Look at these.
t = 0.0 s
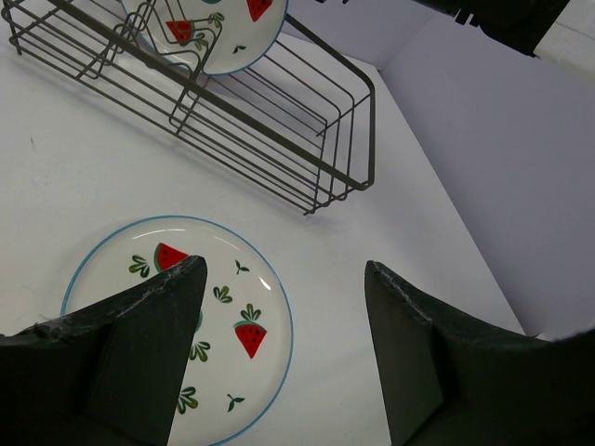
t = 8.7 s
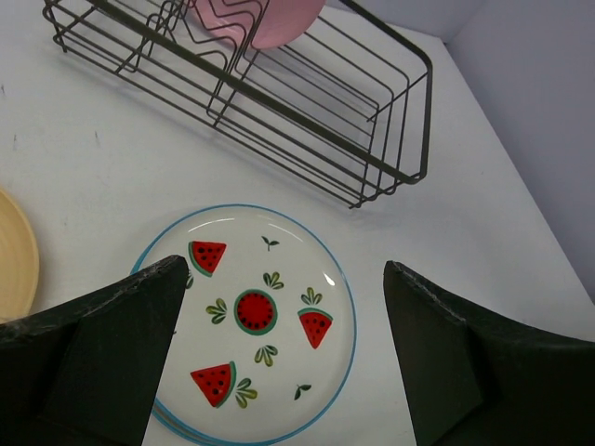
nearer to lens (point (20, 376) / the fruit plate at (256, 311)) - point (20, 376)
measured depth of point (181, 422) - 261 mm
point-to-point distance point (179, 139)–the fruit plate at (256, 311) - 199 mm
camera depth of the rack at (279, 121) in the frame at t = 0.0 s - 564 mm
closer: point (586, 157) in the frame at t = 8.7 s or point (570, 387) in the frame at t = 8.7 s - point (570, 387) in the frame at t = 8.7 s
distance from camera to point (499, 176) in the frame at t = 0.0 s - 753 mm
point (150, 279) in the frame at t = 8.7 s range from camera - 117 mm
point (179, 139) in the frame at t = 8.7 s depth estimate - 389 mm
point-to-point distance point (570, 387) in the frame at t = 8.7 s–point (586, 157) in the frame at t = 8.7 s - 793 mm
